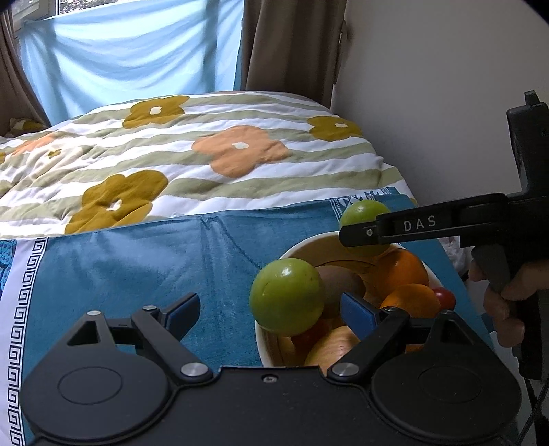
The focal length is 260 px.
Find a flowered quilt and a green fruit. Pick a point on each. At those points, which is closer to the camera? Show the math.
Flowered quilt: at (119, 164), depth ≈ 66.4 cm
Green fruit: at (294, 294), depth ≈ 15.5 cm
Compare the depths: 15.5 < 66.4
Answer: green fruit
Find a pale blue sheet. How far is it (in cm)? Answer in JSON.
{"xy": [126, 50], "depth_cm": 92.9}
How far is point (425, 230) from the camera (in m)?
0.127
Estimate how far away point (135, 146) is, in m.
0.732
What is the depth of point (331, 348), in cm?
15.0
